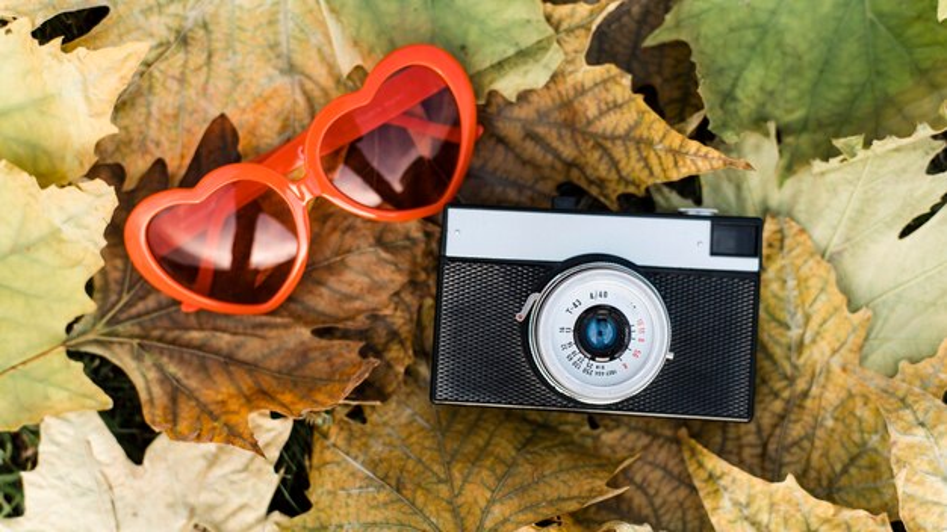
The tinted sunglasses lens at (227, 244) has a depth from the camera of 0.666 metres.
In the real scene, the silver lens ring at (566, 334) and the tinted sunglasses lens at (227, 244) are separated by 0.142 metres, point to point.
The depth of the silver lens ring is 0.626 metres.
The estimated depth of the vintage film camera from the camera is 0.627 metres.
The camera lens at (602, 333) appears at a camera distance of 0.631 metres.
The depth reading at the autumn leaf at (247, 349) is 0.671 metres.
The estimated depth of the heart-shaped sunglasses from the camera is 0.668 metres.
